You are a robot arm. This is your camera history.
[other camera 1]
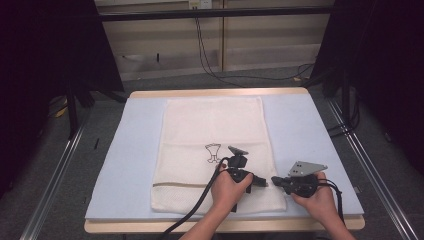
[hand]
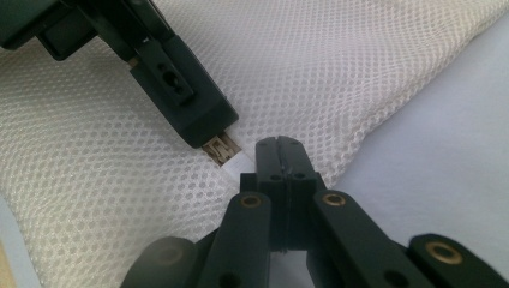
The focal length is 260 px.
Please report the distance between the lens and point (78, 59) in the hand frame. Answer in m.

0.139

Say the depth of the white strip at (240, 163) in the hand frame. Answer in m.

0.097

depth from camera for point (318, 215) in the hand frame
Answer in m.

0.065

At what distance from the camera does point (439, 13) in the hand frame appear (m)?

0.167

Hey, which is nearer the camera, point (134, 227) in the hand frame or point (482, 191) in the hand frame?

point (134, 227) in the hand frame

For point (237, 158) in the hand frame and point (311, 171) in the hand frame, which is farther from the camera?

point (237, 158) in the hand frame

